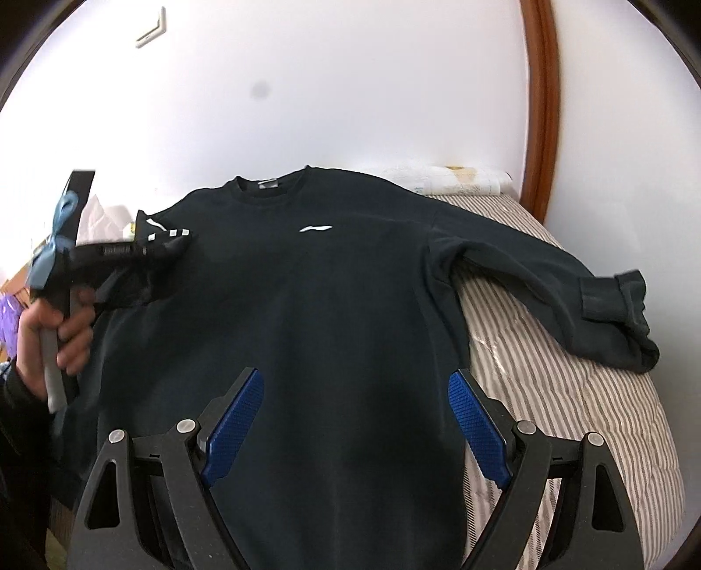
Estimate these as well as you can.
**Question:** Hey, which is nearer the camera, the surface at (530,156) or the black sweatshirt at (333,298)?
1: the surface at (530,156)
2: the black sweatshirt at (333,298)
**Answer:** 2

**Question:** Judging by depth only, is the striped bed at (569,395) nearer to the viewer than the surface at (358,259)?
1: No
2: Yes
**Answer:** 2

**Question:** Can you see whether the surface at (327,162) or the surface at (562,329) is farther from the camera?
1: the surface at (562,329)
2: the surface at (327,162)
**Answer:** 2

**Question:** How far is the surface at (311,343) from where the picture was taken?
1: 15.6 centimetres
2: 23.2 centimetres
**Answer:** 2

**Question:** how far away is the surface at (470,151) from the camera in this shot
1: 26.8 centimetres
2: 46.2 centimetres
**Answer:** 2

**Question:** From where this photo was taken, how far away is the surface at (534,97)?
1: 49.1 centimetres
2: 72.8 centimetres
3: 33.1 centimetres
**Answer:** 3

